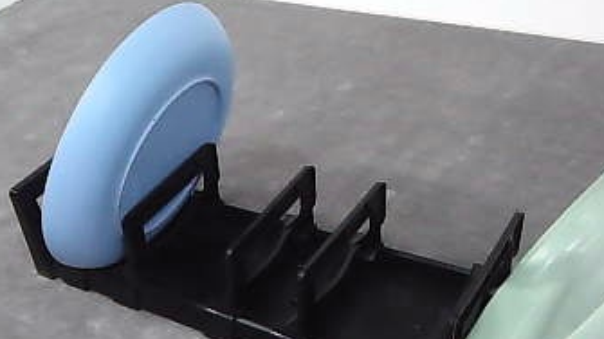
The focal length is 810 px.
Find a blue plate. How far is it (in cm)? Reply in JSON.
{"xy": [155, 103], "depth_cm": 49.2}
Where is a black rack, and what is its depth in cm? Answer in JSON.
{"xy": [359, 312], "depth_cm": 52.9}
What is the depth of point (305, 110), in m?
0.755
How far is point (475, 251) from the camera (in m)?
0.569
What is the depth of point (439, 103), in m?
0.726
